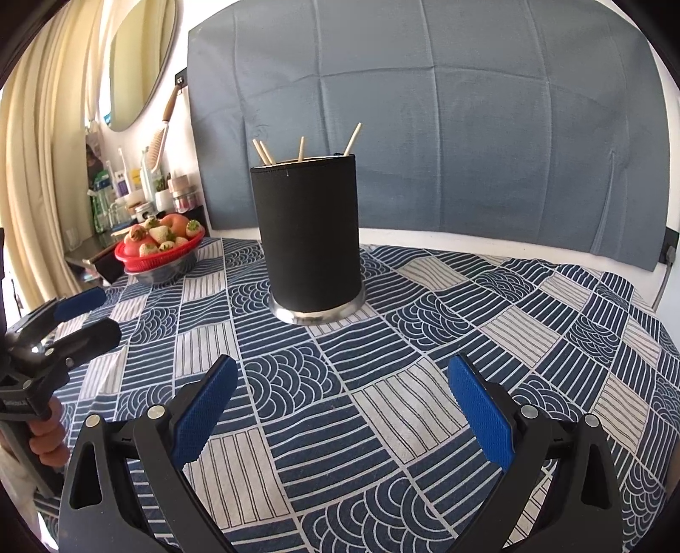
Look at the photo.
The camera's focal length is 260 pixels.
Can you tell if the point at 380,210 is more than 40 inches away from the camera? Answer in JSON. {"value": false}
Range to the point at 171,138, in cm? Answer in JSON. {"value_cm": 55.1}
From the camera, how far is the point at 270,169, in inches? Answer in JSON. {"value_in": 8.1}
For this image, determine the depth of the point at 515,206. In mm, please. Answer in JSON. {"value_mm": 371}
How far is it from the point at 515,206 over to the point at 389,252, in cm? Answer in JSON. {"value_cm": 25.2}
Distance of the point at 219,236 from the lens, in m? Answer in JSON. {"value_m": 0.653}
